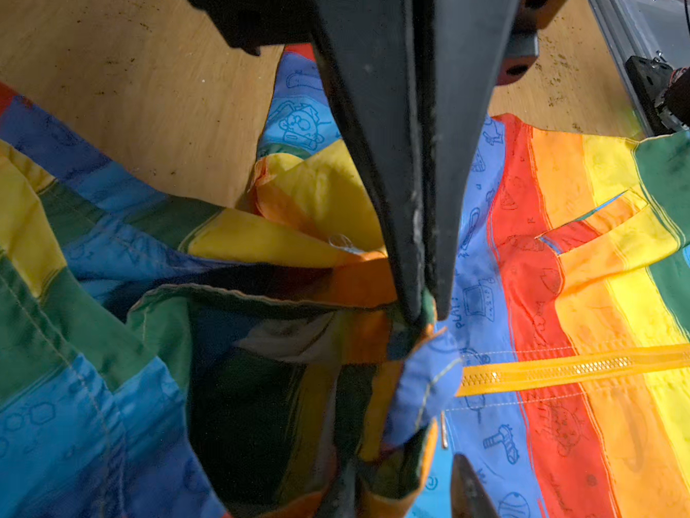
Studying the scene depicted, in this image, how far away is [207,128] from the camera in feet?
0.928

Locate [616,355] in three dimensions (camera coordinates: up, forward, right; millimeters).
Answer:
(-69, 234, 207)

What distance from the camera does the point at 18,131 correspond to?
22.7cm

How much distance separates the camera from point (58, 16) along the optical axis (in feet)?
1.022

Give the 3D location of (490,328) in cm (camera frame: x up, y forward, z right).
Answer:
(-4.6, 23.0, 10.3)

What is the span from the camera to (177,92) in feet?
0.969

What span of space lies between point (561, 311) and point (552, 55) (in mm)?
319

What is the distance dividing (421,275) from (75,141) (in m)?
0.248

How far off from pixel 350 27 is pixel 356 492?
97 millimetres

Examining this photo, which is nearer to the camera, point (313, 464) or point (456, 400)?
point (313, 464)

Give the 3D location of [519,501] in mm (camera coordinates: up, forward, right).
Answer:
(-133, 184, 102)

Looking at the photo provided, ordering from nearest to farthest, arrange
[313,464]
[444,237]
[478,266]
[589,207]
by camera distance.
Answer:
[444,237]
[313,464]
[478,266]
[589,207]

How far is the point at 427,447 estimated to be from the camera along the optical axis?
0.088 metres

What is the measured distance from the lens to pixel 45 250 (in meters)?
0.199

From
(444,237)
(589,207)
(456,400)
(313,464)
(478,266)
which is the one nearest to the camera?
(444,237)

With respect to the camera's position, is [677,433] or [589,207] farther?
[589,207]

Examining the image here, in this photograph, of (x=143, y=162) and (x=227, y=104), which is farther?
(x=227, y=104)

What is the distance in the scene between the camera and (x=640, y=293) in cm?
26.2

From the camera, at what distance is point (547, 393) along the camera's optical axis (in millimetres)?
217

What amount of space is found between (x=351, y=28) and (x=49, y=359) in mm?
174

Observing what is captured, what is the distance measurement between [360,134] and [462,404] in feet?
0.620

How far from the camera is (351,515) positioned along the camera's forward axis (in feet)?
0.248

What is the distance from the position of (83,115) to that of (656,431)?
455mm
